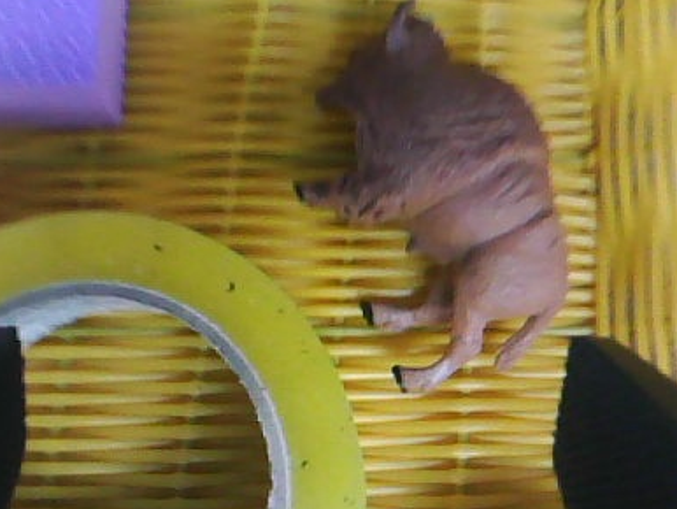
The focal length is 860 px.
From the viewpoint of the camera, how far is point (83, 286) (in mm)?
178

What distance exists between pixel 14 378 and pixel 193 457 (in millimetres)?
124

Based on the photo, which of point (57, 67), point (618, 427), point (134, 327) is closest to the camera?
point (618, 427)

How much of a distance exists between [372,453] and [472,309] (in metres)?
0.05

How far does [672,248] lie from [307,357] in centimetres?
9.7

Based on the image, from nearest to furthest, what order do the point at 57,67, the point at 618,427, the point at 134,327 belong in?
1. the point at 618,427
2. the point at 57,67
3. the point at 134,327

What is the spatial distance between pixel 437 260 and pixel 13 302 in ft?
0.34

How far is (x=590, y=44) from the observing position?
24.2 centimetres

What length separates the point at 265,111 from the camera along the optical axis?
0.768 ft

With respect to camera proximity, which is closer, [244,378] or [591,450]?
[591,450]

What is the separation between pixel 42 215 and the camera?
22.5 cm

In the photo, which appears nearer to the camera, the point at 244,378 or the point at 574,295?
the point at 244,378

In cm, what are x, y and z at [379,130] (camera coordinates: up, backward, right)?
(3.1, -21.5, 1.0)

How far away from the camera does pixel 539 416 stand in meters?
0.23

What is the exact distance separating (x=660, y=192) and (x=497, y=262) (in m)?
0.05

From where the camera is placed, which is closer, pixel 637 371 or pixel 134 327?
pixel 637 371

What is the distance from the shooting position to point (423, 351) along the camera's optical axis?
230 mm

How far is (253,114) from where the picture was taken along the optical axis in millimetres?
234

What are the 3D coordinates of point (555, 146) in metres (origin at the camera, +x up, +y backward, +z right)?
(0.030, -0.238, 0.059)

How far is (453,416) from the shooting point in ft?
0.74

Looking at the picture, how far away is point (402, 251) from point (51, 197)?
95mm

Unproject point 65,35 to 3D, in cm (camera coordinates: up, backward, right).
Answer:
(4.5, -17.4, -5.6)

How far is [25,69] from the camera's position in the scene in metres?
0.17
